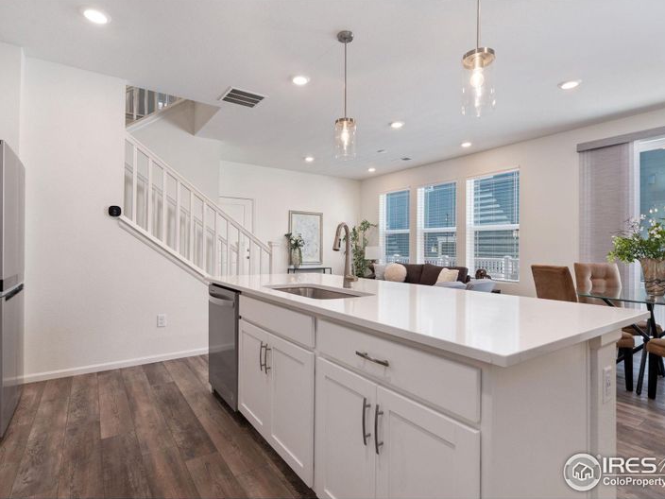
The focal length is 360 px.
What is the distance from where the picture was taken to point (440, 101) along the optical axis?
382 centimetres

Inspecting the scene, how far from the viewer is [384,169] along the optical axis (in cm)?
721

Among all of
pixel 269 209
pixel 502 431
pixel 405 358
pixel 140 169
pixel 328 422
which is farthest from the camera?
pixel 269 209

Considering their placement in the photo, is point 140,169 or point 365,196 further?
point 365,196

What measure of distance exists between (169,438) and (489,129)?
4.76m

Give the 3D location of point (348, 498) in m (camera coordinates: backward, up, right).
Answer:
(-1.34, -0.92, 0.06)

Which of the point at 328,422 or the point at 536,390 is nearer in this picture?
the point at 536,390

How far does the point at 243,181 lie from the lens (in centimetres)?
669

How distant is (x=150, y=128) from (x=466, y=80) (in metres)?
4.35

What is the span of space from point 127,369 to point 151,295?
0.69 metres

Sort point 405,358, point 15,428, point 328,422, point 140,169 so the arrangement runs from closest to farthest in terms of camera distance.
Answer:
point 405,358 → point 328,422 → point 15,428 → point 140,169

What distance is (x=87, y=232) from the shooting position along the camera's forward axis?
125 inches

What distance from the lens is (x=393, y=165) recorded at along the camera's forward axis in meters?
6.88

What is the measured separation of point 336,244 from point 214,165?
3.74m

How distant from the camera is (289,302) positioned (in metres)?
1.67

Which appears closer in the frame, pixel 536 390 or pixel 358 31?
pixel 536 390

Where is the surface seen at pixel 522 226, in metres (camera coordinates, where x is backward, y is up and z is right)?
(-5.22, 0.34, 2.76)

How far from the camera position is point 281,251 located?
7.16m

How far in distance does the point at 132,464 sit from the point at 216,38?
9.18 ft

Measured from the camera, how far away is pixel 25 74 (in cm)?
291

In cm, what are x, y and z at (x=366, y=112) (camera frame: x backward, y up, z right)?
(-416, 158, 40)

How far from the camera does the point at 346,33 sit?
8.37 ft

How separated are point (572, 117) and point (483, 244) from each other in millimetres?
2242
